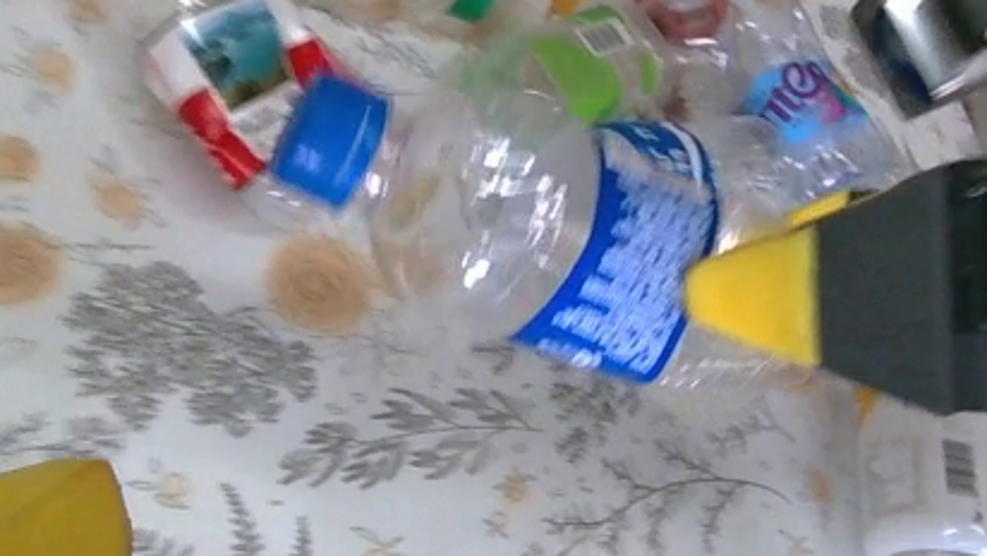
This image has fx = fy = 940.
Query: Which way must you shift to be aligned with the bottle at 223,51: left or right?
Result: left
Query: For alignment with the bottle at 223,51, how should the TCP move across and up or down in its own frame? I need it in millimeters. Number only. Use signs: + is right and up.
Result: [-129, -42]
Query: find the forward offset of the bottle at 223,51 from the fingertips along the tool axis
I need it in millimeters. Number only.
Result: 251
